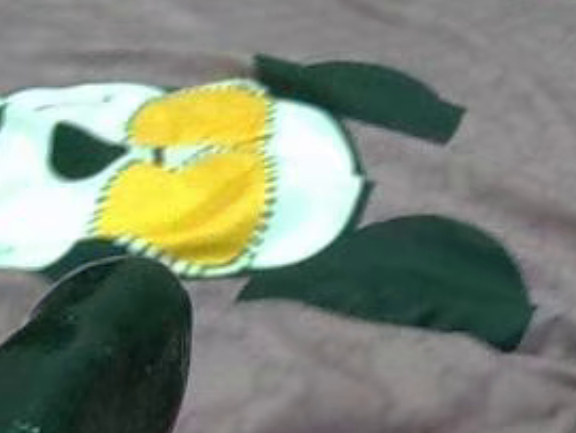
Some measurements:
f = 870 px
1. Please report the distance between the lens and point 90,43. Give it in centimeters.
approximately 46.8 cm
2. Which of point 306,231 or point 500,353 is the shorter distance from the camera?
point 500,353
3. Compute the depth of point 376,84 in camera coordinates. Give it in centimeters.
approximately 43.6 cm
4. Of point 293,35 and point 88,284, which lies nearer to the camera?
point 88,284
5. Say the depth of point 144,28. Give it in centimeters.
approximately 49.4 cm
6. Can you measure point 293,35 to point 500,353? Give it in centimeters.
approximately 28.4 cm
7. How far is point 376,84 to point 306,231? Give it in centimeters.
approximately 14.2 cm
